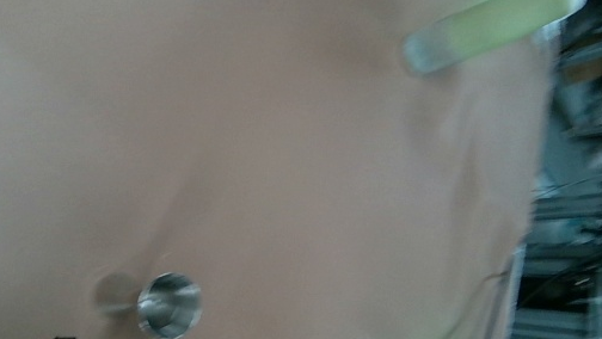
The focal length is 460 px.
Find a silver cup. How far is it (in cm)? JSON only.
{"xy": [166, 304], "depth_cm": 45.1}
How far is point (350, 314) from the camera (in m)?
0.60
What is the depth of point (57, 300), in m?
0.40
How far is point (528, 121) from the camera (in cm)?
98.4
